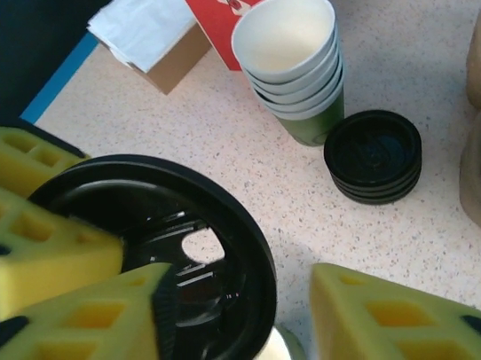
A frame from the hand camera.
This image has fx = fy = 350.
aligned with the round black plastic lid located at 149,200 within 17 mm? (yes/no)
no

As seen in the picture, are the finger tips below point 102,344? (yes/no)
no

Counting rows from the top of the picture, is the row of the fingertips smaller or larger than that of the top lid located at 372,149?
larger

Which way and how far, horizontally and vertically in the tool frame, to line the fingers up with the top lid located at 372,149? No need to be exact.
right by 135 mm / down by 82 mm

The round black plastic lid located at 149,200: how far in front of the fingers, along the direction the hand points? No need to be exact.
23 mm

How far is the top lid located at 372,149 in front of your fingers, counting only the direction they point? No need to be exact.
249 mm

